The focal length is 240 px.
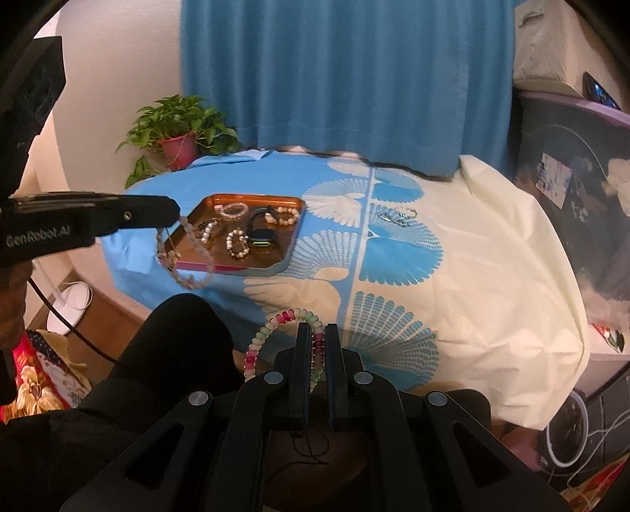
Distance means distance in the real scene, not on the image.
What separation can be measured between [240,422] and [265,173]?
0.736m

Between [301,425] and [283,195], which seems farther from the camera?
[283,195]

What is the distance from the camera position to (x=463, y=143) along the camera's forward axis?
0.634 m

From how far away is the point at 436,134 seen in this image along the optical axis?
608 millimetres

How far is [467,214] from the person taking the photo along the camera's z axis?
55.5cm

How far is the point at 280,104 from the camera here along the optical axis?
74.4cm

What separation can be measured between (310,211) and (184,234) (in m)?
0.276

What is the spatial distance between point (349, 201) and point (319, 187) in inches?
4.19

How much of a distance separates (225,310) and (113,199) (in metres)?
0.314

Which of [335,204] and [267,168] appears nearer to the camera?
[335,204]

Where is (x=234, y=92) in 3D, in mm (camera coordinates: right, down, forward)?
(-307, -655, 706)

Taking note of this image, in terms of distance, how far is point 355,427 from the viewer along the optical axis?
0.209 ft

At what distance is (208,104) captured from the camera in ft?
2.441

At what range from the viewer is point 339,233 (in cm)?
45.3

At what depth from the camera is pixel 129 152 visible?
24.85 inches

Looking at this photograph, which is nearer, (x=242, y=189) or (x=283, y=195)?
(x=283, y=195)

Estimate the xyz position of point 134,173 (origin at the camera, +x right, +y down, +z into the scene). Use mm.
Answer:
(-682, -347, 672)
